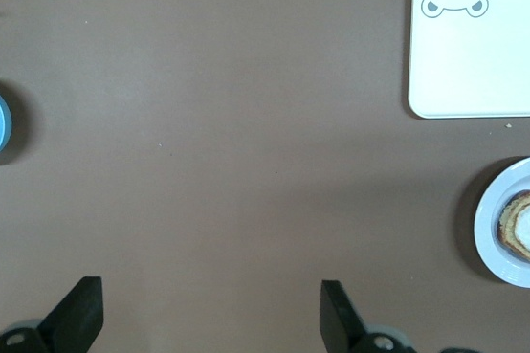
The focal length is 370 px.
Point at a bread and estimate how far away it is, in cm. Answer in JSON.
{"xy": [518, 222], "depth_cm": 58.8}
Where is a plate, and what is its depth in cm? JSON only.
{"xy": [507, 266], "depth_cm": 59.7}
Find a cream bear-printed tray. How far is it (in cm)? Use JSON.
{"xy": [474, 62], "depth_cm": 57.8}
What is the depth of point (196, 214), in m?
0.60
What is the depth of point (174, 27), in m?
0.56
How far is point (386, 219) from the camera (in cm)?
61.1
